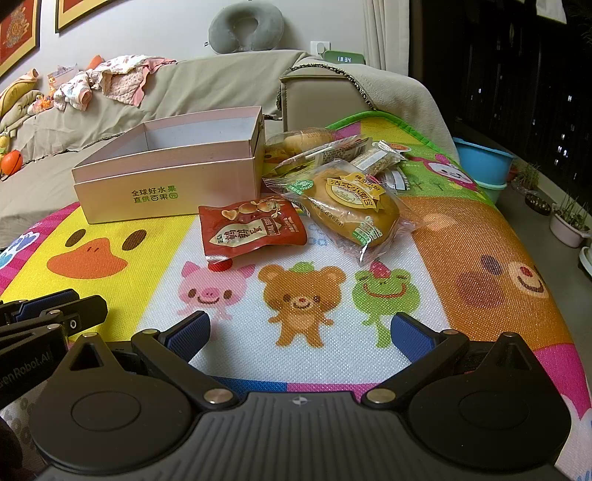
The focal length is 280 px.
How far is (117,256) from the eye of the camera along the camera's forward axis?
0.688ft

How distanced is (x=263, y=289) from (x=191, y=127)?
1.071 ft

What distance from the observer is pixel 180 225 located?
24.7 centimetres

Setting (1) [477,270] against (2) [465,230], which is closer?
(1) [477,270]

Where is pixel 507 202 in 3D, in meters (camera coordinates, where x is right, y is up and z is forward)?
(1.469, 0.341, 1.526)

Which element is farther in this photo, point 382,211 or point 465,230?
point 465,230

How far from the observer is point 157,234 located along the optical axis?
0.24 m

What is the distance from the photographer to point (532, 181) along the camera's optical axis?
1.64m

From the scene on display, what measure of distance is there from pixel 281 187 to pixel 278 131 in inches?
25.91

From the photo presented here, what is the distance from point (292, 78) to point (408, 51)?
48.5 centimetres

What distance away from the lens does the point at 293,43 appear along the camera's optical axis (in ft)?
3.28

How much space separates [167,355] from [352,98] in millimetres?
457

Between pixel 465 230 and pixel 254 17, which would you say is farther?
pixel 254 17

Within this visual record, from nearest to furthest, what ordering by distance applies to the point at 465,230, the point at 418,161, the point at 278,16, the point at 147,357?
1. the point at 147,357
2. the point at 465,230
3. the point at 418,161
4. the point at 278,16

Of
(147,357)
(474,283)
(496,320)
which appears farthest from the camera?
(474,283)

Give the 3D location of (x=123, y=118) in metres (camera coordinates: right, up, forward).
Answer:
(-0.801, 0.599, 0.961)

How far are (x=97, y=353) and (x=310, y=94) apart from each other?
459mm

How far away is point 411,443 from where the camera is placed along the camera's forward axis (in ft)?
0.13

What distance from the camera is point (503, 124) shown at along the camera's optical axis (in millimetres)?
2041

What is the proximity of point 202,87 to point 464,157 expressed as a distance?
1.11 m

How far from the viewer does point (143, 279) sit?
188mm

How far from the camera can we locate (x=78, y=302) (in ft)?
0.39

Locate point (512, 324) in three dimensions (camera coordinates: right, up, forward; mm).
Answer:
(145, -50, 142)
